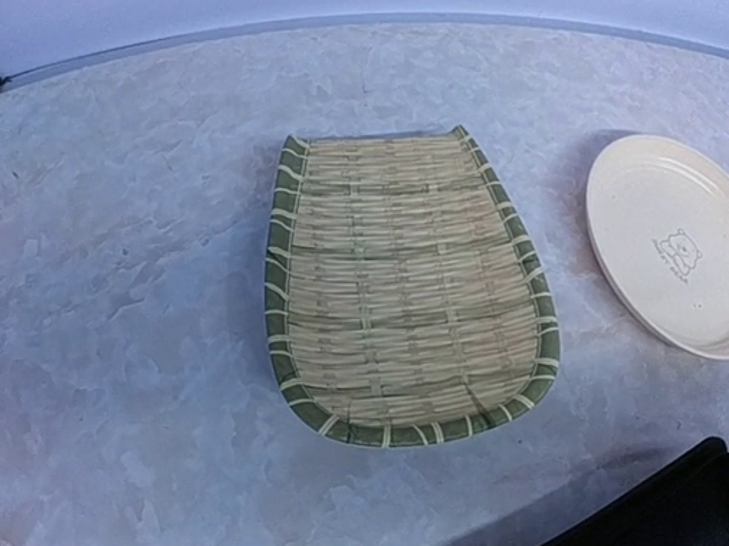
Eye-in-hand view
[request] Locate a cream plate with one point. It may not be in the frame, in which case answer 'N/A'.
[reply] (683, 242)
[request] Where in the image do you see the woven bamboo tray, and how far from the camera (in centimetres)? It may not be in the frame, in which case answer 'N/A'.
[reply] (403, 286), 32.0 centimeters
